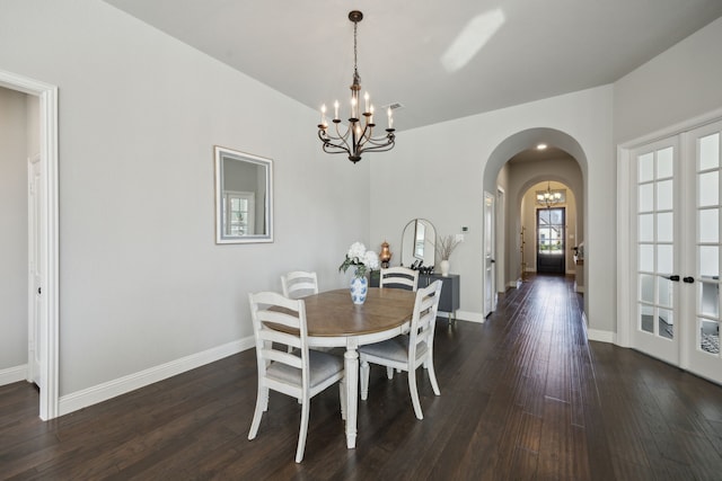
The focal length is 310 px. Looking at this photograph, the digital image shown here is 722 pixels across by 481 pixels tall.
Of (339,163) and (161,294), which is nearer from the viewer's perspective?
(161,294)

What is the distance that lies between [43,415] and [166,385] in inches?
29.2

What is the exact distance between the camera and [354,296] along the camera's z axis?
248cm

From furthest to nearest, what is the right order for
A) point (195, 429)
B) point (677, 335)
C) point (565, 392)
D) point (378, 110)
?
1. point (378, 110)
2. point (677, 335)
3. point (565, 392)
4. point (195, 429)

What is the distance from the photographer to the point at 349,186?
16.9ft

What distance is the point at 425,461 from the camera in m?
1.78

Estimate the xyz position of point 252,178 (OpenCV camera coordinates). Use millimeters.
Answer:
(-1236, -704, 3562)

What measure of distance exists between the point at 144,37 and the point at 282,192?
6.24 feet

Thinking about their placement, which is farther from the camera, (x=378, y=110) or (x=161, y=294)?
(x=378, y=110)

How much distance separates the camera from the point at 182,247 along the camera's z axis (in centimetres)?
293

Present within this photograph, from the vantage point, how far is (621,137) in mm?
3596

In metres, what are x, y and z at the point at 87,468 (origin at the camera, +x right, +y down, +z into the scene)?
(-1.51, 1.26, 1.74)

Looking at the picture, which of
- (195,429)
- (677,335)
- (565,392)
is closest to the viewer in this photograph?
(195,429)

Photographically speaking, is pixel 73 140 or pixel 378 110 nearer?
pixel 73 140

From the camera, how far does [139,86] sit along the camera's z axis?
2.64 metres

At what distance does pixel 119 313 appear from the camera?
253 centimetres

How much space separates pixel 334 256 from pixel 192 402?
9.00ft

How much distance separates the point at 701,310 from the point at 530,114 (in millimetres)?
2829

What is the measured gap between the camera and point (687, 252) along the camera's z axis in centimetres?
296

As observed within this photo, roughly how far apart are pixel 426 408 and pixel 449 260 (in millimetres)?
2928

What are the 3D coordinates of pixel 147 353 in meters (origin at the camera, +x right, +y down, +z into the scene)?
(-1.84, 0.97, 2.70)

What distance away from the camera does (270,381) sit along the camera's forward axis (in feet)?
6.43

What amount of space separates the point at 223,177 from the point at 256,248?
857 mm
